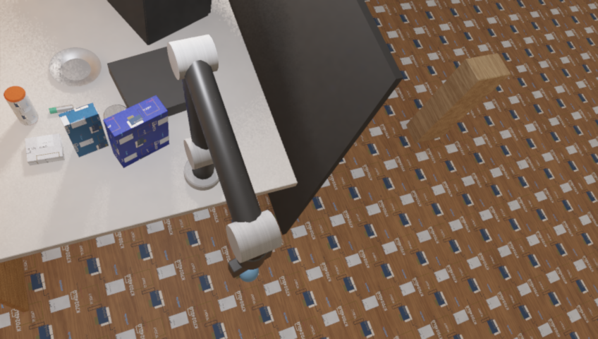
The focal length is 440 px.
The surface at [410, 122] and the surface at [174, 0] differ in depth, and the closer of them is the surface at [174, 0].
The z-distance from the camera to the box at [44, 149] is 126 cm.
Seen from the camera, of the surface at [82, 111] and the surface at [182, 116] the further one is the surface at [182, 116].
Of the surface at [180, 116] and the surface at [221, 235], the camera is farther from the surface at [221, 235].
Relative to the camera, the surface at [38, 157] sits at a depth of 124 cm.
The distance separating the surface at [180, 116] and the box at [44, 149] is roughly 40 cm.
